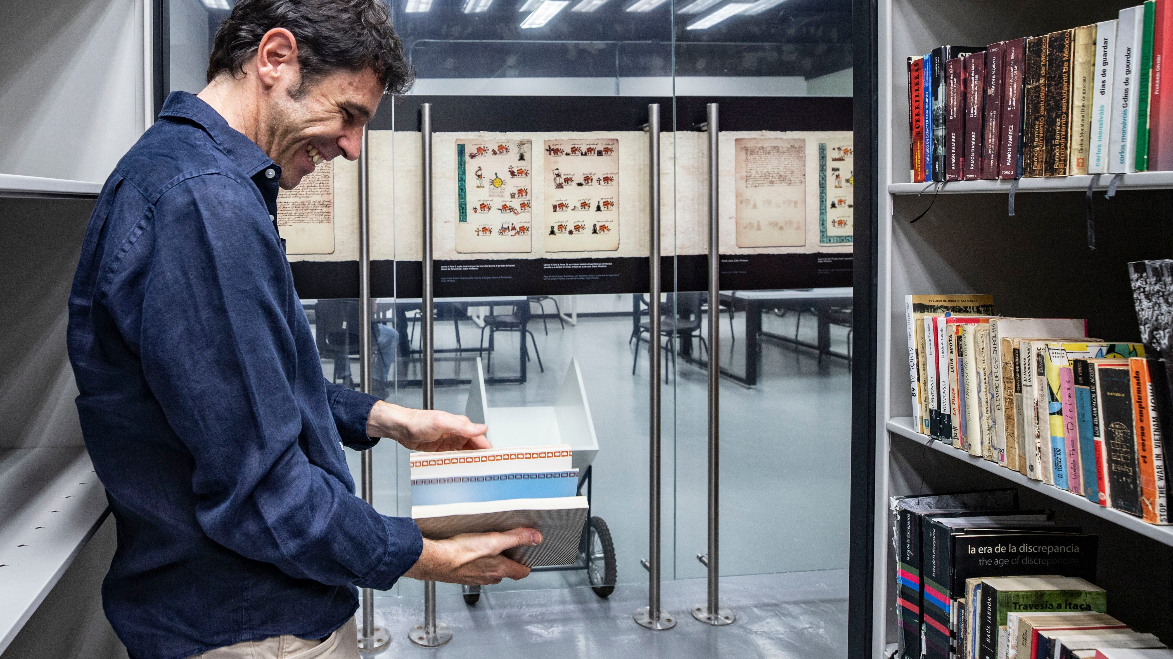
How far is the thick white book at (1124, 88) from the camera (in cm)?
125.6
